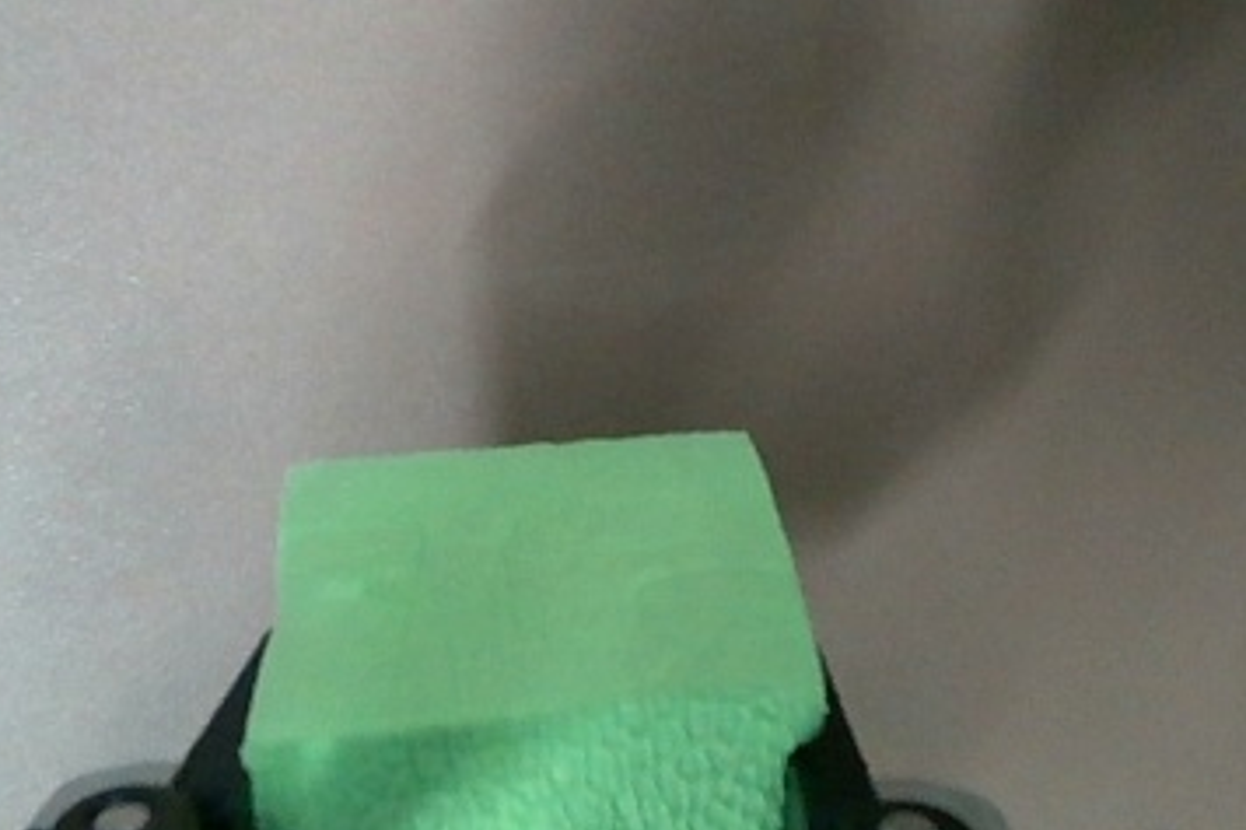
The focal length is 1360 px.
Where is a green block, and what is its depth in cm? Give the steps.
Position in the image: (540, 691)
Edges: (246, 747), (792, 747)
Span in the image = 792 - 246 = 546 px
Physical span ≈ 5.2 cm
Depth = focal length * physical span / span in the image = 1360 * 5.2 / 546 = 13.0 cm
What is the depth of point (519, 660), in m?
0.135
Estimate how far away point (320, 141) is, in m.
0.211
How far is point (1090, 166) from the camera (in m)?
0.223
